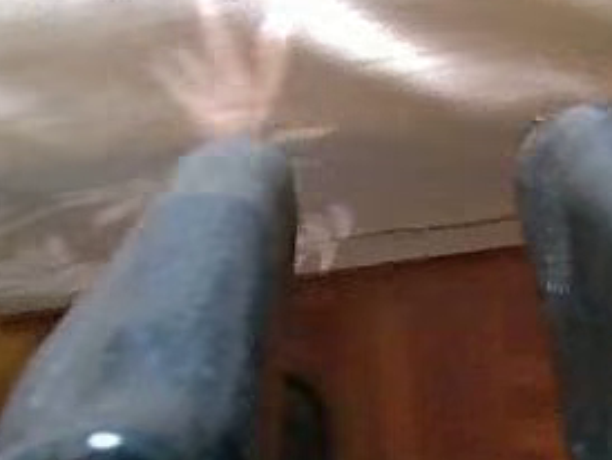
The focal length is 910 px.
Could you check if the point at column 246, row 97 is closer to the camera than 10 cm?
1) No 2) Yes
1)
Could you estimate how far the point at column 157, row 90 is from the camera?
1) 30.0 cm 2) 45.5 cm
1)
Tell me how far into the scene the point at column 505, row 52 sits, measured from the camera.
1) 29.4 cm 2) 115.0 cm 3) 58.2 cm
1)
Compute the depth of the point at column 472, row 409 in camera coordinates.
1) 71.1 cm 2) 33.1 cm 3) 15.4 cm
1)
For the point at column 610, row 262 and the point at column 452, row 338, which is farther from the camera?
1) the point at column 610, row 262 2) the point at column 452, row 338
2)
What distance is there between the point at column 206, row 246 and the point at column 157, row 90?
1) 43.0 cm 2) 23.8 cm
2)
Does the point at column 206, row 246 sit beyond the 3.5 cm mark from the camera?
1) No 2) Yes
2)
I need the actual distance from the point at column 246, row 97 to the point at column 472, row 409, not the on-screen one.
1) 47.5 cm 2) 23.1 cm 3) 5.5 cm 4) 11.2 cm
1)
